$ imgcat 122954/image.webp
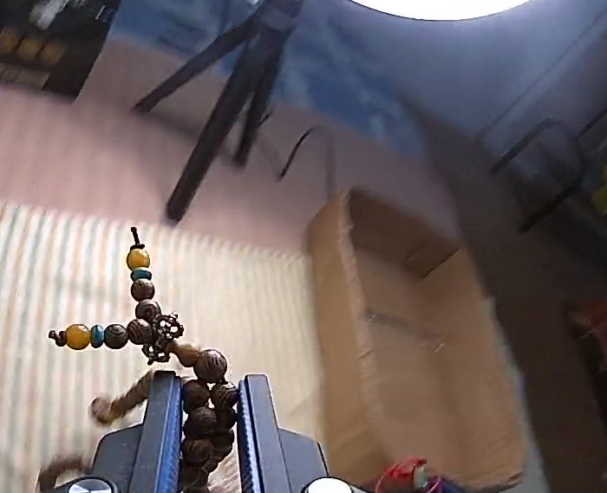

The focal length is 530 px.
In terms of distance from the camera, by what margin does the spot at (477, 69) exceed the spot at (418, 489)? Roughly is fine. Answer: 175 centimetres
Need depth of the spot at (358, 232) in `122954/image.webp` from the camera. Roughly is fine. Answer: 52 centimetres
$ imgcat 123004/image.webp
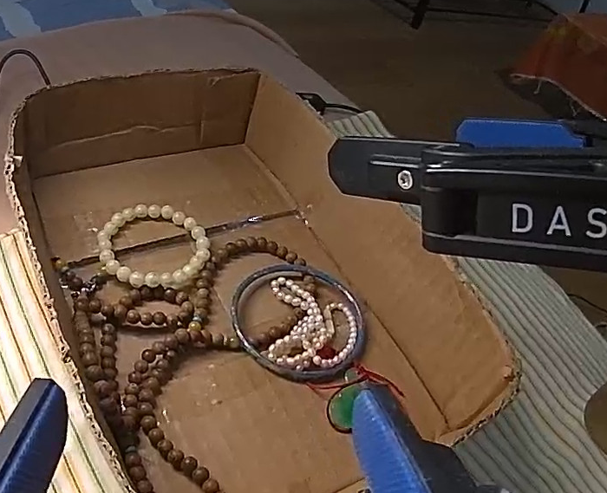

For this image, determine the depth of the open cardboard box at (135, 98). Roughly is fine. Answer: 31 centimetres
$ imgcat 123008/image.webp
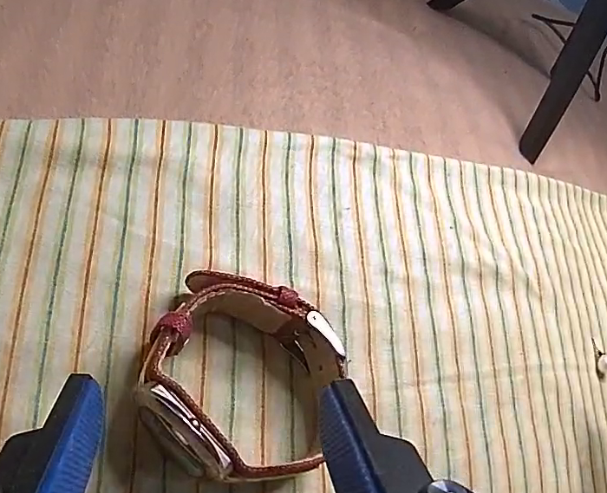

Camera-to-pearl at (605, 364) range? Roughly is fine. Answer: 23 centimetres
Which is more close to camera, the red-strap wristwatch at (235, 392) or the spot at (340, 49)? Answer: The red-strap wristwatch at (235, 392)
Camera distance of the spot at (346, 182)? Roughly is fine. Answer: 21 centimetres
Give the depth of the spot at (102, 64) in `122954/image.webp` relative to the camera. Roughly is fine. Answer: 48 centimetres
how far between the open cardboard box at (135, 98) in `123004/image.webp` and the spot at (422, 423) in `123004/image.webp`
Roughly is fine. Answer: 25 centimetres
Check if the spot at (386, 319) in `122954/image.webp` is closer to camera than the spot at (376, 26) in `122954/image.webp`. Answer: Yes
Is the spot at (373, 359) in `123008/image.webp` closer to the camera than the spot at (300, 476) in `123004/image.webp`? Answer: Yes
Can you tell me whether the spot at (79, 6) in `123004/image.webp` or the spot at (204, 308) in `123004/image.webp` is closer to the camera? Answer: The spot at (204, 308) in `123004/image.webp`
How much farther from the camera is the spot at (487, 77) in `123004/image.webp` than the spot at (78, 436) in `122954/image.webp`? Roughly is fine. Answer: 129 centimetres
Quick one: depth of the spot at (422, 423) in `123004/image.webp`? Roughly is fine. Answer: 25 centimetres
